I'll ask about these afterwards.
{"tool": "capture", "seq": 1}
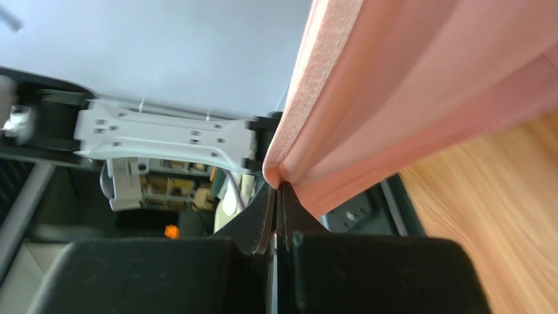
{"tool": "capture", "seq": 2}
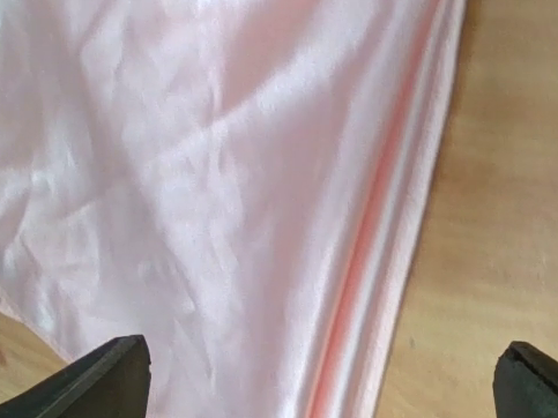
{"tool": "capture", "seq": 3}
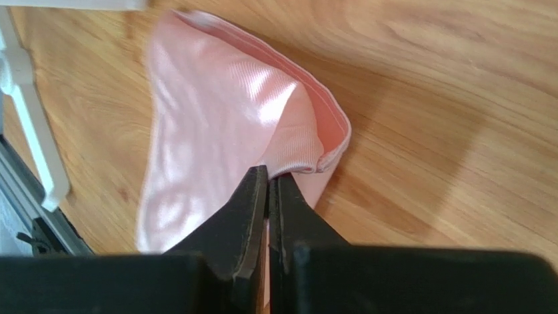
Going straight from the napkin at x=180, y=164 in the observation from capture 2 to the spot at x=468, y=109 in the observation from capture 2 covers 13.1 centimetres.
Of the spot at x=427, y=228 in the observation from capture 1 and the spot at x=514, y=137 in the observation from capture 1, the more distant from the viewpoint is the spot at x=427, y=228 in the observation from capture 1.
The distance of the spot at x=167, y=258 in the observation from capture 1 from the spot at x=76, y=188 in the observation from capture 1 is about 333.9 centimetres.
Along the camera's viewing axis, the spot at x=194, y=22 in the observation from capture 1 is 53.9 centimetres out.
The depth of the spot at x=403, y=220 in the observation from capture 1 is 29.3 centimetres.
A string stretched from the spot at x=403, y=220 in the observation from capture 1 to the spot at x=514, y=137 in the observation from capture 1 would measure 12.9 centimetres.
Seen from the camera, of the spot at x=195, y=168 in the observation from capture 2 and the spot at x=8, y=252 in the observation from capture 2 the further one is the spot at x=8, y=252 in the observation from capture 2.
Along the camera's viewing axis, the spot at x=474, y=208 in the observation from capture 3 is 20.2 centimetres out.
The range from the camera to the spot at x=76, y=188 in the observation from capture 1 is 273.5 centimetres.
